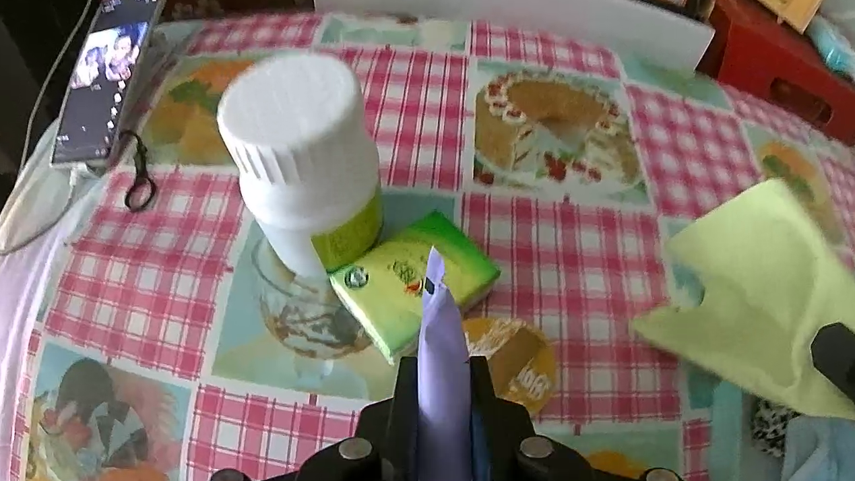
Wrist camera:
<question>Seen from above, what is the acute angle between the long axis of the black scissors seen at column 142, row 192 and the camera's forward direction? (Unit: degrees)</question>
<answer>39</answer>
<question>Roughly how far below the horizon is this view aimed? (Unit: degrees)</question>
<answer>62</answer>
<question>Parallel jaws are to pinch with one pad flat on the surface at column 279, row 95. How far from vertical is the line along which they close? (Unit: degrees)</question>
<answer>1</answer>
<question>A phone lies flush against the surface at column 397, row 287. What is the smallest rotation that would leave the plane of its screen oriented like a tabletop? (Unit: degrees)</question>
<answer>4</answer>
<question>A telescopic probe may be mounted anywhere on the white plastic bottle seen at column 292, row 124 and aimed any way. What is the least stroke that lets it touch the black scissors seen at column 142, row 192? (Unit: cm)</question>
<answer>11.4</answer>
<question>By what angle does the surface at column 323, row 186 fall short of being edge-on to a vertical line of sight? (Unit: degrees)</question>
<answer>3</answer>
